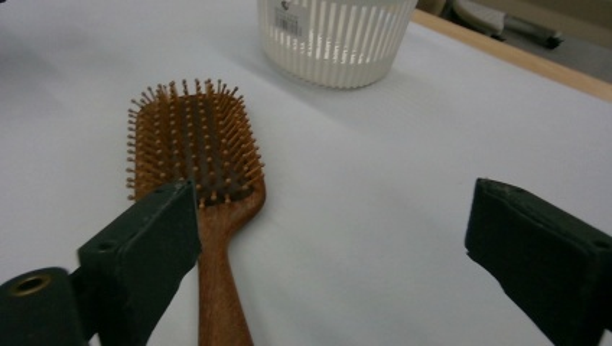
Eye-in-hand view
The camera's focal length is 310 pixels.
How far apart are the spot at [224, 196] and the spot at [64, 42] in real space, point to point?
[1] 7.6 cm
[2] 14.5 cm
[3] 27.6 cm
3
The spot at [250, 195] — depth?
[1] 20.5 cm
[2] 31.2 cm
1
What depth does the camera see the spot at [225, 26] at?
[1] 61.6 cm
[2] 22.2 cm
[3] 36.9 cm
[4] 102.8 cm
3
